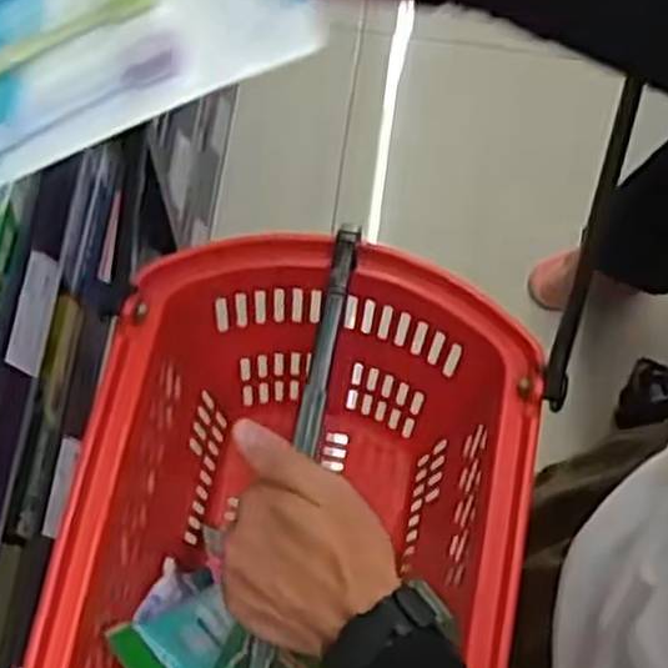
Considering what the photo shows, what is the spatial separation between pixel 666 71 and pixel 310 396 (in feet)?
0.809

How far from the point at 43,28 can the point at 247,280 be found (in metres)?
0.327

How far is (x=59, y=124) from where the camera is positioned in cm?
43.3

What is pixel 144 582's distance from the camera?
2.666ft

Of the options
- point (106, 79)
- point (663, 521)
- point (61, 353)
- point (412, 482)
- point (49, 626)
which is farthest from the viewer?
point (412, 482)

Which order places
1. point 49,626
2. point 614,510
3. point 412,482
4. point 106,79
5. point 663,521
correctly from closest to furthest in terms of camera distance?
point 106,79
point 663,521
point 614,510
point 49,626
point 412,482

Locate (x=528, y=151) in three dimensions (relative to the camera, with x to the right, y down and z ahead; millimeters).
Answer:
(299, -280, 1508)

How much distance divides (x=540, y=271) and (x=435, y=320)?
31.84 inches

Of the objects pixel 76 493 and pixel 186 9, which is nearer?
pixel 186 9

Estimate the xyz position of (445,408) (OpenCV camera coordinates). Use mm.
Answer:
(98, 67, 852)

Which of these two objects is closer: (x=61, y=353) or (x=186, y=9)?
(x=186, y=9)

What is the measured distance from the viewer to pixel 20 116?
439 millimetres

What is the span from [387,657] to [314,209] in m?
0.990

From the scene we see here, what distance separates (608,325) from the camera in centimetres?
144.5

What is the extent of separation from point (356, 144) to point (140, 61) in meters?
0.920

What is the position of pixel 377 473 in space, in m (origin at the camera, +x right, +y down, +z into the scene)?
(0.045, 0.146, 0.989)

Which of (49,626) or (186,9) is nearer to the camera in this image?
(186,9)

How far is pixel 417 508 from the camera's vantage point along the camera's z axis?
2.972ft

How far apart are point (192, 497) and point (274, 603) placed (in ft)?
1.484

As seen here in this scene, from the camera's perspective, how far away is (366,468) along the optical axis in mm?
994

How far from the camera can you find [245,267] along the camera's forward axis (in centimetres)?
73.3

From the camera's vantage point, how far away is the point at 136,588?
80.3 centimetres

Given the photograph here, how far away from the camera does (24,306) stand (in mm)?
716
